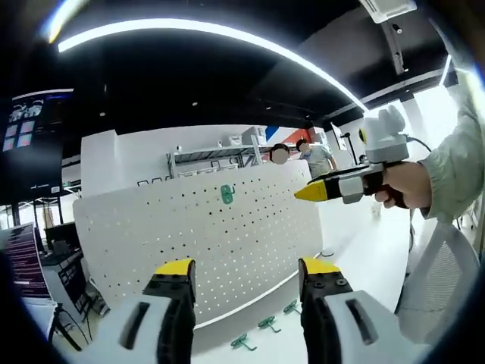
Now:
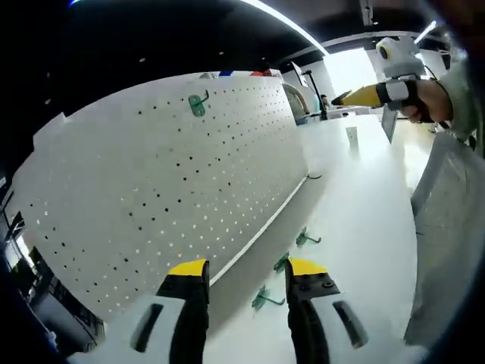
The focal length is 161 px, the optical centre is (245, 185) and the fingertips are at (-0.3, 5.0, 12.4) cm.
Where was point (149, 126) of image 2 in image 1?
[188, 205]
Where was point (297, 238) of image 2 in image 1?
[285, 308]
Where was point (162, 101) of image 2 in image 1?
[200, 188]
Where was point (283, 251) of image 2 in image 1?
[270, 314]
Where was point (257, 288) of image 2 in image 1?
[239, 335]
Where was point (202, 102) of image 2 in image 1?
[231, 191]
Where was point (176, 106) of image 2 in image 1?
[210, 194]
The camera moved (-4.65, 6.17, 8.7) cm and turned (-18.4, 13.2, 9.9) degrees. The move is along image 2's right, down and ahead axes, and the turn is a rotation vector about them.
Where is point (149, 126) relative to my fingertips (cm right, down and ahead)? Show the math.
Same point in image 1: (188, 205)
Lens distortion: too large to triangulate
Estimated depth: about 19.6 cm
Right of the camera: about -14.2 cm
Down from the camera: about -8.8 cm
Offset = (right, down, depth) - fingertips = (-14.2, -8.8, 19.6) - (-0.3, 5.0, 12.4) = (-13.9, -13.8, 7.2) cm
Between the fingers? no
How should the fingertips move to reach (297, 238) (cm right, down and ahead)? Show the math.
Same point in image 1: (285, 308)
Lens distortion: too large to triangulate
Estimated depth: about 29.3 cm
Right of the camera: about 10.2 cm
Down from the camera: about 10.4 cm
Offset = (right, down, depth) - fingertips = (10.2, 10.4, 29.3) - (-0.3, 5.0, 12.4) = (10.5, 5.4, 16.9) cm
Between the fingers? no
